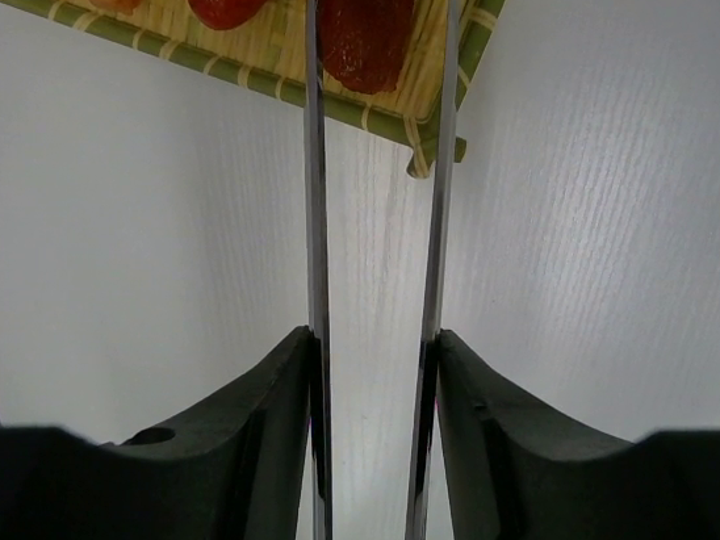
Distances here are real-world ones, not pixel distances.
Query: Say how far the spot at pixel x=700, y=333 is from the spot at pixel x=545, y=160.
Result: It comes to 103 millimetres.
Query: Which is closer to the camera if you compare the spot at pixel x=267, y=312 and the spot at pixel x=254, y=45?
Result: The spot at pixel x=254, y=45 is closest.
Query: Tell me the distance between the spot at pixel x=197, y=51 and the spot at pixel x=254, y=45.
Result: Somewhere around 24 millimetres.
Query: Depth-wise, which is further back, the spot at pixel x=30, y=65 or the spot at pixel x=545, y=160?
Result: The spot at pixel x=30, y=65 is further away.
Query: What depth would a depth sensor at the camera report for the spot at pixel x=700, y=333?
Result: The spot at pixel x=700, y=333 sits about 213 millimetres away.
Query: Does the spot at pixel x=197, y=51 fall at a range of less than 100 millimetres from the camera?
Result: no
Query: Can you tell if the spot at pixel x=354, y=216 is more than 600 millimetres away from the camera?
Result: no
